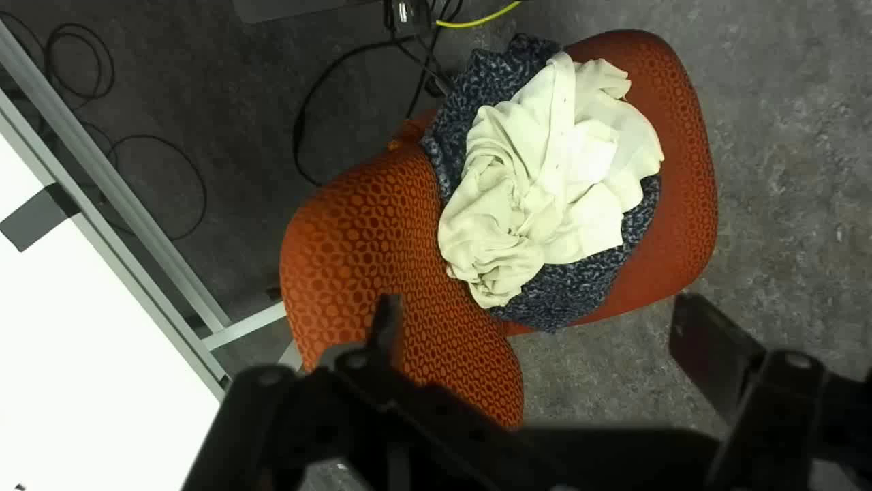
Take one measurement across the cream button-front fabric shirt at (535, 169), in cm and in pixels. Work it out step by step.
True size: about 27.4 cm
Opposite edges: (500, 102), (581, 258)
Size in the image = sqrt((581 - 500)^2 + (258 - 102)^2) = 176 px
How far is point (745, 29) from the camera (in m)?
1.173
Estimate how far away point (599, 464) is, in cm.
8.6
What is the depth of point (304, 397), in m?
0.110
